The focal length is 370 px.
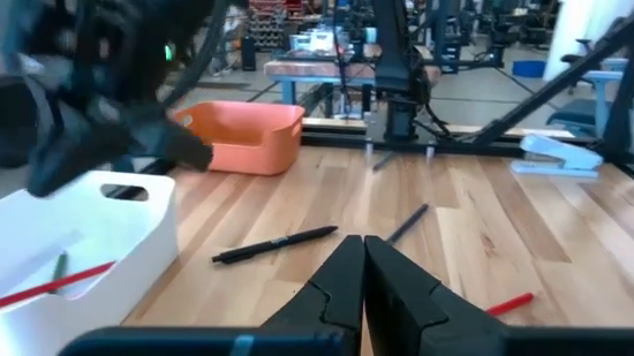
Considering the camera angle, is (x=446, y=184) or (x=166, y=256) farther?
(x=446, y=184)

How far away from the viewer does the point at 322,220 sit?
468mm

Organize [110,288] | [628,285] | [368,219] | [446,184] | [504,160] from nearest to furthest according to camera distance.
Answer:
[110,288], [628,285], [368,219], [446,184], [504,160]

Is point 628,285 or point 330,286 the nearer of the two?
point 330,286

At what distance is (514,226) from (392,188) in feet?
0.566

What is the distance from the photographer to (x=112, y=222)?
41.7cm

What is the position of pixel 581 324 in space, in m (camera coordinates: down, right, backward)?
(0.125, 0.226, -0.302)

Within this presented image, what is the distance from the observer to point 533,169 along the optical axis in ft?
1.919

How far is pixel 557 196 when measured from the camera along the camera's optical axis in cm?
51.3

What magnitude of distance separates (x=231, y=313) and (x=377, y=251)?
0.268m

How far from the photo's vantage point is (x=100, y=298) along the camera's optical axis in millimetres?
287

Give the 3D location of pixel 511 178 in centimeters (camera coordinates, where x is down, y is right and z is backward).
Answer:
(0.0, 30.5, -57.1)

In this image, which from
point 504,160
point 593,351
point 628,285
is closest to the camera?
point 593,351

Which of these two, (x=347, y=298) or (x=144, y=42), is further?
(x=144, y=42)

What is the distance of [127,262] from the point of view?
0.315 meters

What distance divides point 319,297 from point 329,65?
170.3cm

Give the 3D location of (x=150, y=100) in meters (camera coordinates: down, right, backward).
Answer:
(-0.055, -0.119, -0.274)

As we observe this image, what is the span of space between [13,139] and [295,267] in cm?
324.7

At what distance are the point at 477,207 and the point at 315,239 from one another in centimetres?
22.8

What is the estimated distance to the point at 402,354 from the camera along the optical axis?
6.7 cm

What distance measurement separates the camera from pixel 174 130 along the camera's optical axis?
0.954 feet

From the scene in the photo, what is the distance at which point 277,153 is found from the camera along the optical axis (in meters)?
0.576

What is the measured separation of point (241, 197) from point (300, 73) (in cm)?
127.4
